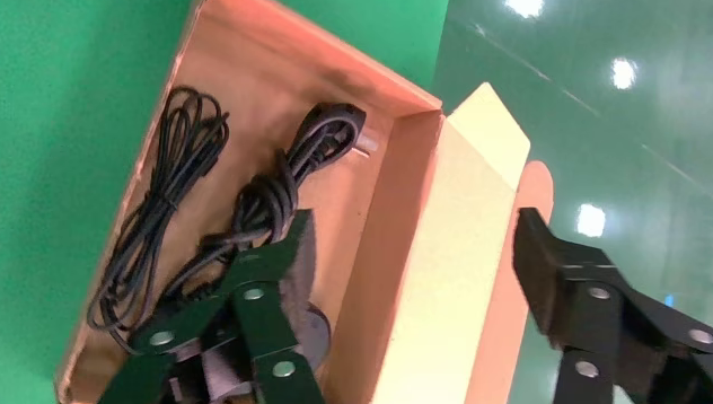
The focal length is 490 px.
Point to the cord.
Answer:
(290,172)

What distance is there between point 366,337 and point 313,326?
40mm

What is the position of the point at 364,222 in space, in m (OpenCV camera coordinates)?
(0.008, 0.017, 0.400)

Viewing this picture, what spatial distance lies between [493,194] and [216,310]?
15.71 inches

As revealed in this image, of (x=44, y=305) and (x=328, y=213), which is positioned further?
(x=328, y=213)

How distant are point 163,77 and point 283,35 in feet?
0.27

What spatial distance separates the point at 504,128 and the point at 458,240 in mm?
123

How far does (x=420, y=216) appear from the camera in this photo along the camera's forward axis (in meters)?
0.36

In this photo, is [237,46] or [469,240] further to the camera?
[469,240]

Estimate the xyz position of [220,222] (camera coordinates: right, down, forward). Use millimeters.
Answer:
(-90, 14, 333)

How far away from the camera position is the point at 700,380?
8.8cm

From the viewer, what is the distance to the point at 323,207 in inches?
14.89

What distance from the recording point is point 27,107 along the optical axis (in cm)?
27.5

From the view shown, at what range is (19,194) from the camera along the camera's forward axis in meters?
0.27

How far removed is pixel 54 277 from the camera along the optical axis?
282 millimetres

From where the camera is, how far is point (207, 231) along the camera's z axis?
1.075ft

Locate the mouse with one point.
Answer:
(313,330)

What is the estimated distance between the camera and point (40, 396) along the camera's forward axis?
278 millimetres

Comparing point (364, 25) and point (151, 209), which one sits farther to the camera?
point (364, 25)
